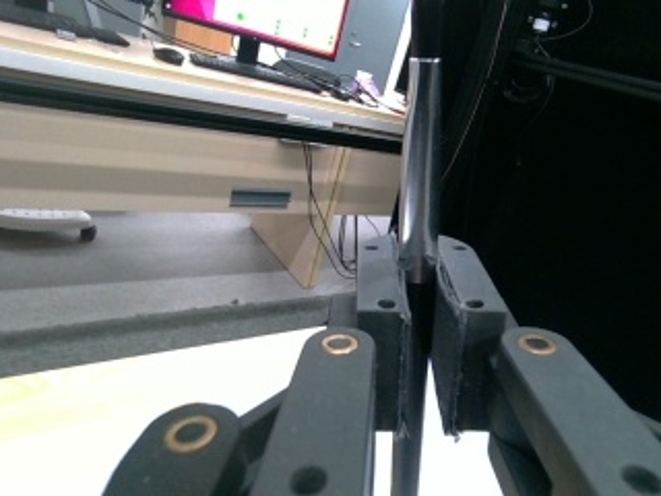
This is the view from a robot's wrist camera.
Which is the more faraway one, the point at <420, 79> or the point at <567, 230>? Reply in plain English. My answer is the point at <567, 230>.
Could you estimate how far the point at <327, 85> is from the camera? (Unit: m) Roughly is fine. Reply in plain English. The point at <327, 85> sits about 1.6 meters away.
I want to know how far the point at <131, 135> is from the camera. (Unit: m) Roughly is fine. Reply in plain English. Roughly 1.3 meters.
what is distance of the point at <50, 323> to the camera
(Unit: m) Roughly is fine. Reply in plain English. It's roughly 1.3 meters from the lens.
